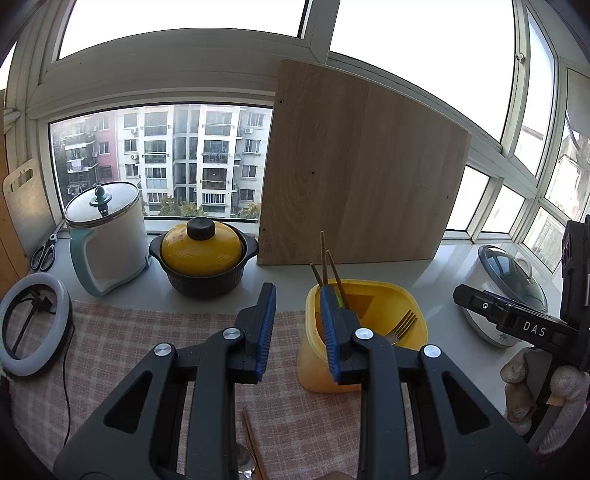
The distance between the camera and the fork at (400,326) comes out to 262 mm.
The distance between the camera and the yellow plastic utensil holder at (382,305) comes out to 294 mm.
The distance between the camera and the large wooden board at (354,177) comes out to 439 mm.
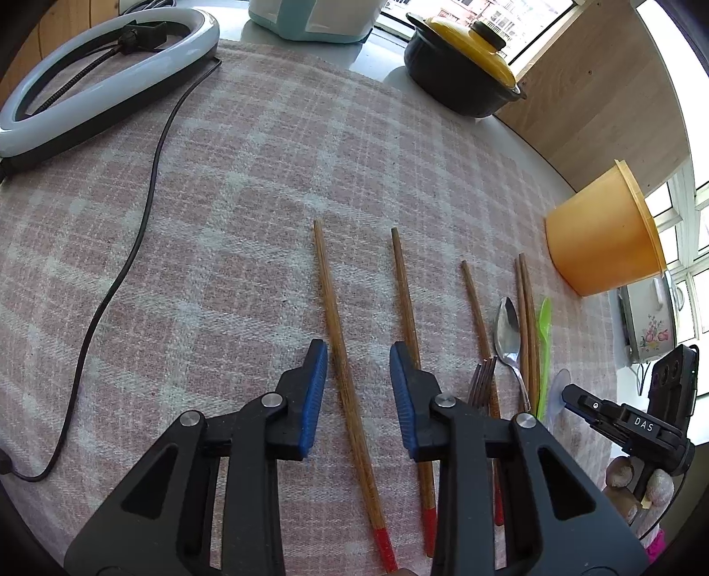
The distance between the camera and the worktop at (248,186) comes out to 139 mm.
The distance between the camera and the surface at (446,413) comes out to 69 mm.
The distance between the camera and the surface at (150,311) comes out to 100 mm.
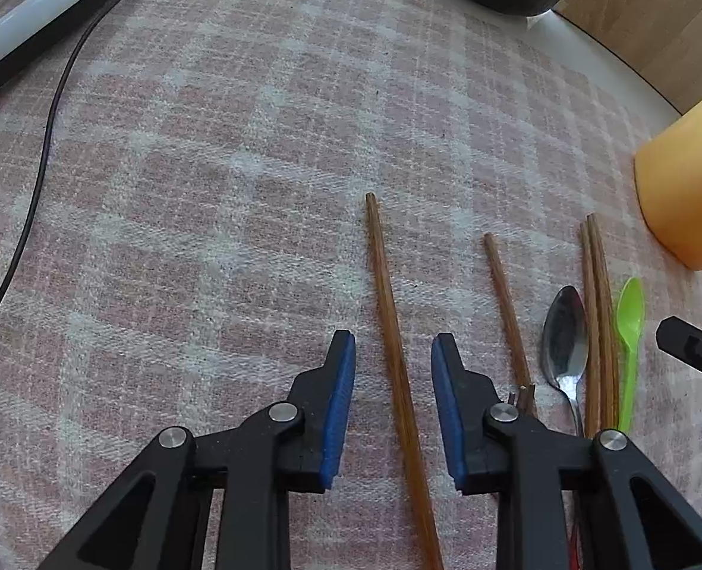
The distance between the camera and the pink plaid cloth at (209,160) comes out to 134 mm.
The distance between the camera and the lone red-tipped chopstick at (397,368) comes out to 134 mm.
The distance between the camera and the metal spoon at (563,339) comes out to 155 mm.
